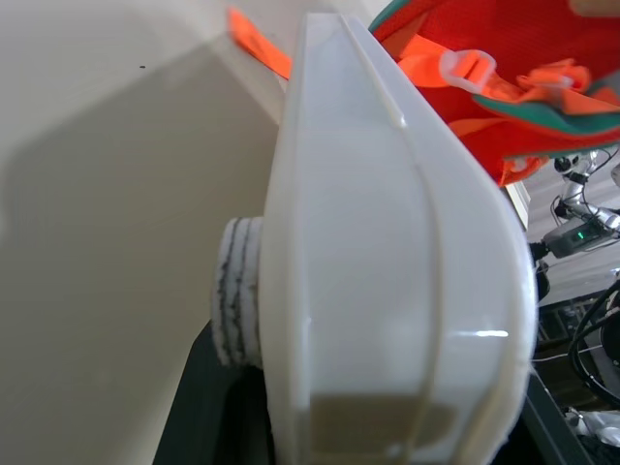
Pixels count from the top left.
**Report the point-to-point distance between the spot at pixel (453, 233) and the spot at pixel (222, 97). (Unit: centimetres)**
About 16.2 centimeters, straight-line.

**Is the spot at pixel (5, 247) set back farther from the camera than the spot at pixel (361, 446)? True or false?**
True.

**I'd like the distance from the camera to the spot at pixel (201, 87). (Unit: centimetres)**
About 18.4 centimeters from the camera.

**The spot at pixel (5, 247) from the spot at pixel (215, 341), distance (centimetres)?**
I get 8.2 centimeters.

